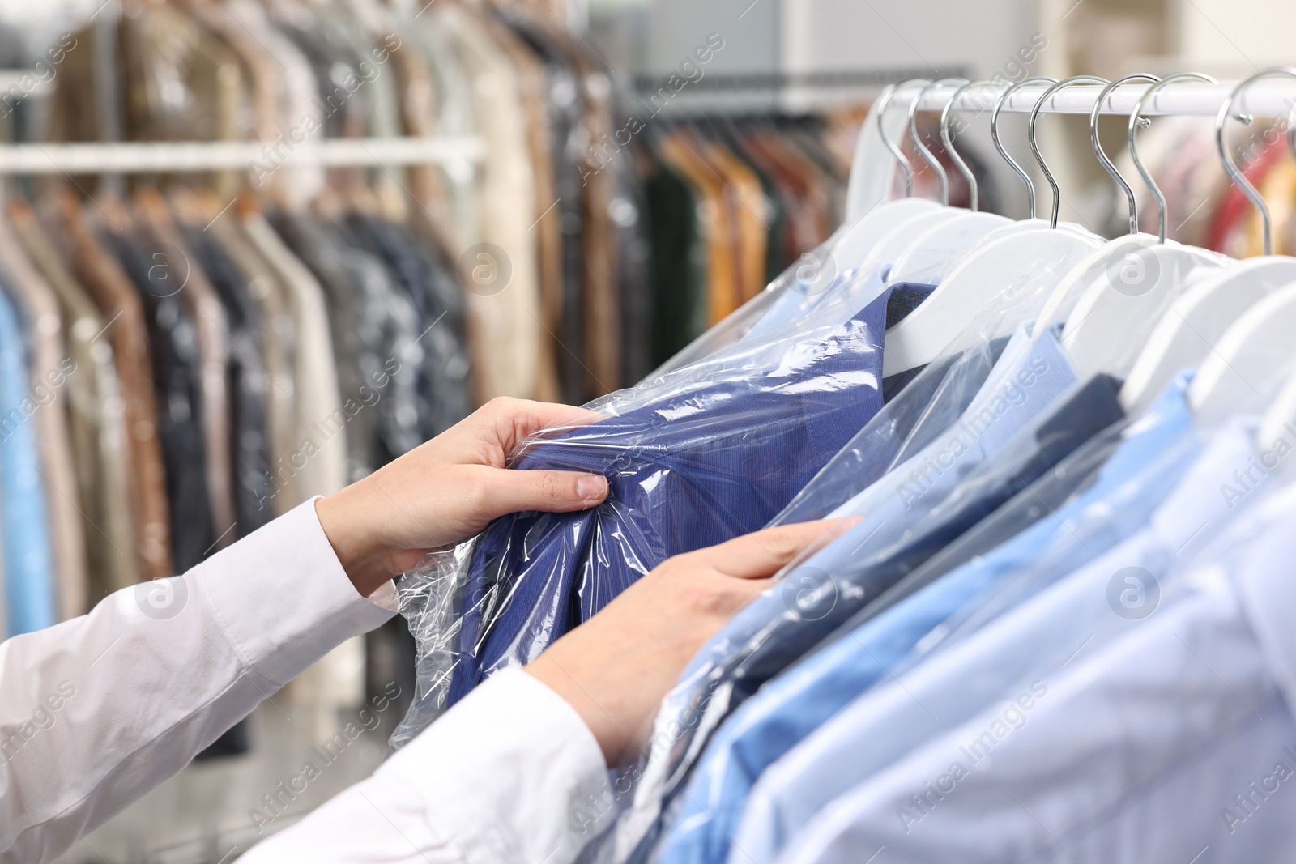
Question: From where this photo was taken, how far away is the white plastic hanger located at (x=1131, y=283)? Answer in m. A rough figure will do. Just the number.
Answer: 1.2

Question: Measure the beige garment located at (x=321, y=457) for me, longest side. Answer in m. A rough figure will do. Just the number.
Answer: 0.7

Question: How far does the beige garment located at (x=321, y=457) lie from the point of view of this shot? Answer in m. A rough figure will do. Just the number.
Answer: 2.3

